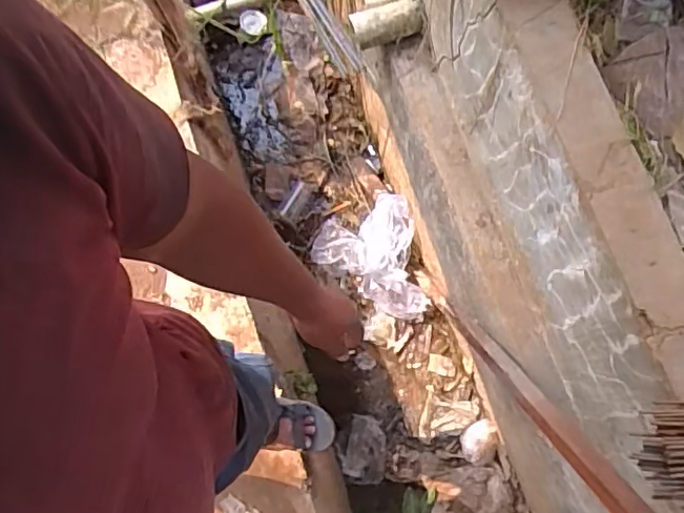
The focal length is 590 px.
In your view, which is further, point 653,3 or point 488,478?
point 488,478

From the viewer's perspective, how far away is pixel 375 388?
6.212 ft

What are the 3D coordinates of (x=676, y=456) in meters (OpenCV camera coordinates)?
(0.498, 0.298, 0.845)

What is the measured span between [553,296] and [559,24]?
0.562m

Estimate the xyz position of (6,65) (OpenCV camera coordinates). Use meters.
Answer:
(-0.125, -0.072, 0.228)

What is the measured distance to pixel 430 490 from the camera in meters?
1.761

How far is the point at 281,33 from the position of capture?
2204 millimetres

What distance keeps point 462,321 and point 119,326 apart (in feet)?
4.777

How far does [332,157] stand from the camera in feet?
7.023

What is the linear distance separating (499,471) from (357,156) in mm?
1156

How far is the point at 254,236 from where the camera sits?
0.518m

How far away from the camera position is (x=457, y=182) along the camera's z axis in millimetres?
1491

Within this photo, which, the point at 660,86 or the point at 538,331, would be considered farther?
the point at 538,331

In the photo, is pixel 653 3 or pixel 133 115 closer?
pixel 133 115

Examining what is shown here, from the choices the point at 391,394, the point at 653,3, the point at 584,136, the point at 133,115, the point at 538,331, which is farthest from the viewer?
the point at 391,394

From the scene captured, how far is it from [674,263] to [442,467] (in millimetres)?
1091

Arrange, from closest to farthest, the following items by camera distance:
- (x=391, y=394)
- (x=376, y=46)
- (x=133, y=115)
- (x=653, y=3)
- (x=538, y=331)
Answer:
1. (x=133, y=115)
2. (x=653, y=3)
3. (x=538, y=331)
4. (x=376, y=46)
5. (x=391, y=394)

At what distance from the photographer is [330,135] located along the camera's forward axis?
2154mm

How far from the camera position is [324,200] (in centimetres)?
207.3

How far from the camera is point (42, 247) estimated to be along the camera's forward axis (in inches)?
9.48

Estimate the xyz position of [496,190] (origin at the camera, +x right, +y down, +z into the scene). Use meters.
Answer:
(0.378, -0.161, 1.412)

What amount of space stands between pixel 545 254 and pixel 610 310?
242 millimetres

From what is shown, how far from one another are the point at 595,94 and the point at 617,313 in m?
0.393
